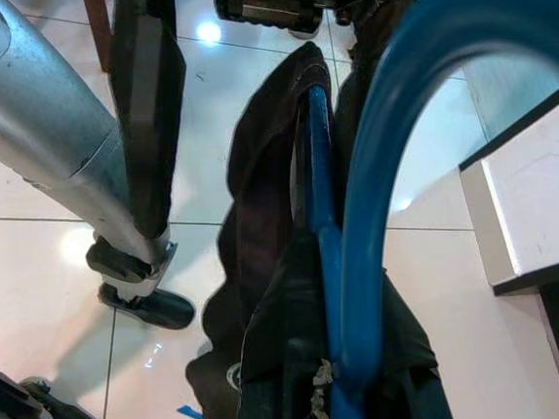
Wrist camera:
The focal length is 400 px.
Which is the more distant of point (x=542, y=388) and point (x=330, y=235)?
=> Point (x=542, y=388).
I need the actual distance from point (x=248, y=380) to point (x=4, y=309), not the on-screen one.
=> 0.783 metres.
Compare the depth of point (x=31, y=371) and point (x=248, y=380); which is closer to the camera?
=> Point (x=248, y=380).
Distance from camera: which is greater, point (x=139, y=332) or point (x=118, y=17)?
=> Point (x=139, y=332).
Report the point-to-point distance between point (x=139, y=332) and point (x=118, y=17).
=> 0.683 metres.
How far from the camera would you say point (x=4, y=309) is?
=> 0.677 metres.
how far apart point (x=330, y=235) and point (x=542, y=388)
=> 1.004 metres.
